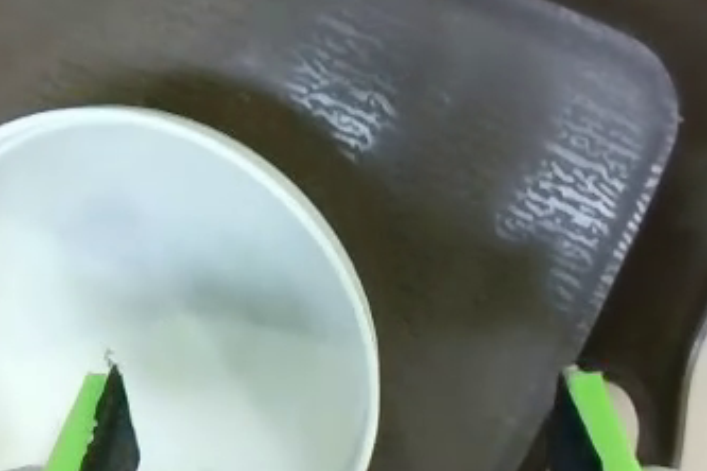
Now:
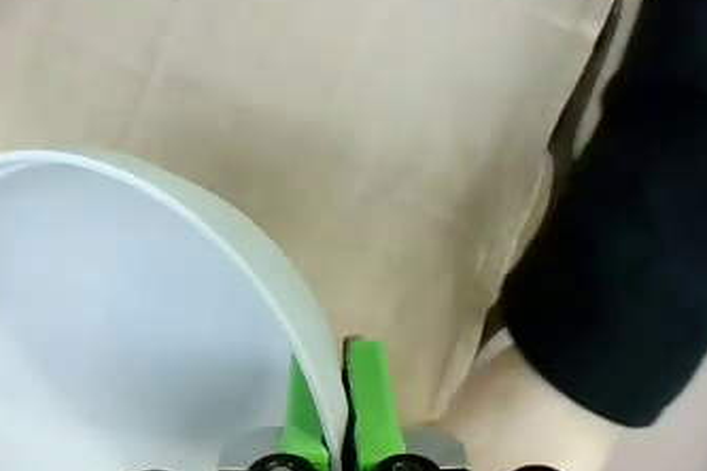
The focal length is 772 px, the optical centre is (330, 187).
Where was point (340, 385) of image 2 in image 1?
moved
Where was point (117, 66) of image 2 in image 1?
out of view
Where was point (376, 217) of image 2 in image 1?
out of view
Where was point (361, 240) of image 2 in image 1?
out of view
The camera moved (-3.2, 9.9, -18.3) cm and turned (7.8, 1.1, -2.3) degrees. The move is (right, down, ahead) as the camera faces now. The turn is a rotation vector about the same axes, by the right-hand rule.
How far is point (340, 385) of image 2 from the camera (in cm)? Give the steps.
Match in image 1: it moved, so can't triangulate
Depth by eye ~ 13.4 cm
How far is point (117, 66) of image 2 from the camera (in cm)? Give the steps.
Match in image 1: out of view, so can't triangulate
Depth by eye ~ 39.3 cm
